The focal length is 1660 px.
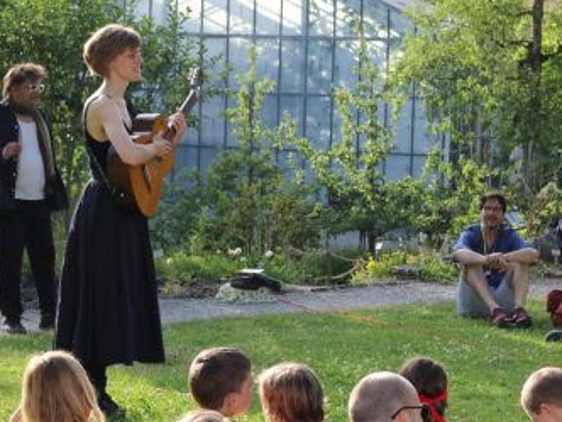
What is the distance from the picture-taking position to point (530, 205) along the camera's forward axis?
749 inches

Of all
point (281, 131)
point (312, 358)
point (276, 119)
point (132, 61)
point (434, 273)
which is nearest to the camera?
point (132, 61)

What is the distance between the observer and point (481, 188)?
19.1 metres

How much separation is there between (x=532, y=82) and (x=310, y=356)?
52.4 feet

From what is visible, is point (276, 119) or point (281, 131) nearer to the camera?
point (281, 131)

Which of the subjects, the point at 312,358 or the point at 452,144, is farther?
the point at 452,144

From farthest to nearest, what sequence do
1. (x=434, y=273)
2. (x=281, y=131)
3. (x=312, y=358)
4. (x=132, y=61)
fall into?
1. (x=281, y=131)
2. (x=434, y=273)
3. (x=312, y=358)
4. (x=132, y=61)

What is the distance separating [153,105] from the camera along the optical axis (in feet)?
73.9

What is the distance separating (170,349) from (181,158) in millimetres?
17074

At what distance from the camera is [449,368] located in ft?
35.3

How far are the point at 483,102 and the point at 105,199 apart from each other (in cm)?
1283

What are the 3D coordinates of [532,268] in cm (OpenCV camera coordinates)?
(268, 62, 1753)

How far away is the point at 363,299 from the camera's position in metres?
15.1

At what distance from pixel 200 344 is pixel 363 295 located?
397 centimetres

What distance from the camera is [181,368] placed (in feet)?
34.1

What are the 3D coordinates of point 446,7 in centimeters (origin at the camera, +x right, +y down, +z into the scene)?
(269, -332, 2692)

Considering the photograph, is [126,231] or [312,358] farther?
[312,358]

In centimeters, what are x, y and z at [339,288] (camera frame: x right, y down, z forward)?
(56, 75, 1595)

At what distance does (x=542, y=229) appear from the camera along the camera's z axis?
61.0ft

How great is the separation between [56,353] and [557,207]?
13.2 meters

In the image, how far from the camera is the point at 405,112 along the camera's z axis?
25.6 meters

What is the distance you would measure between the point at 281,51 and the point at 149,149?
19.8 meters

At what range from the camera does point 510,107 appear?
894 inches
